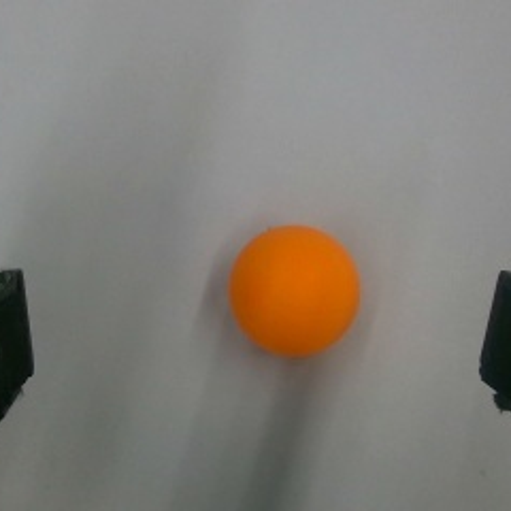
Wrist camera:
open gripper how much for the orange ball?

Maybe 0.039m.

